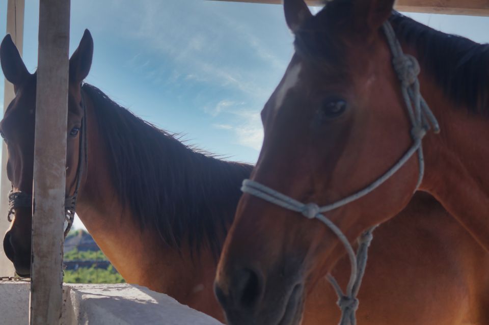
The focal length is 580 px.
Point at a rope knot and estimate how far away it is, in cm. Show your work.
Pixel: (406, 69)
Edges: (402, 55), (411, 84)
Span in the image = sqrt((411 - 402)**2 + (84 - 55)**2) = 30 px
Actual span ~ 5.0 cm
Distance = focal length * actual span / span in the image = 580 * 5.0 / 30 = 96.7 cm
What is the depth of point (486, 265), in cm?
125.5
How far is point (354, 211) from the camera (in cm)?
92.9
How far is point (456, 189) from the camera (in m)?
1.004
